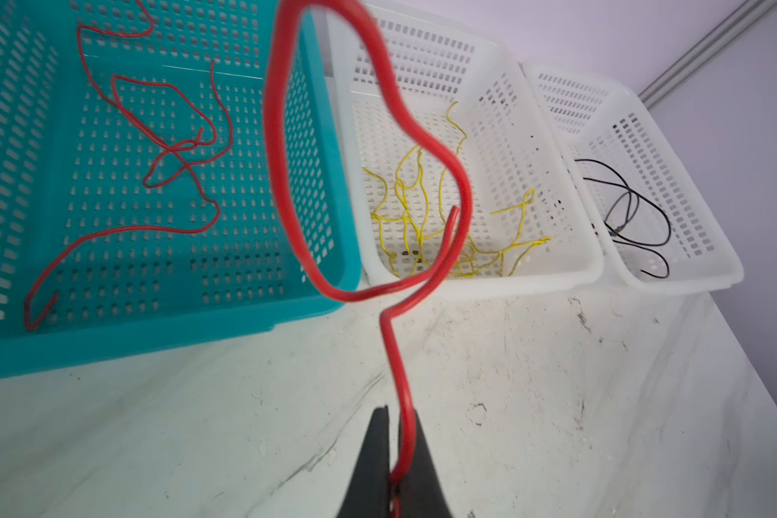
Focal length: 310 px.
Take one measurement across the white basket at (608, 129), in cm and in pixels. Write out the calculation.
Physical span ≈ 35.3 cm
Edges: (549, 62), (687, 293)
Apparent span = √((687 - 549)² + (293 - 62)²) = 269 px
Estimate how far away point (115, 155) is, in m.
0.292
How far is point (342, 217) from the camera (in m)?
0.231
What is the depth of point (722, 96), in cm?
58.5
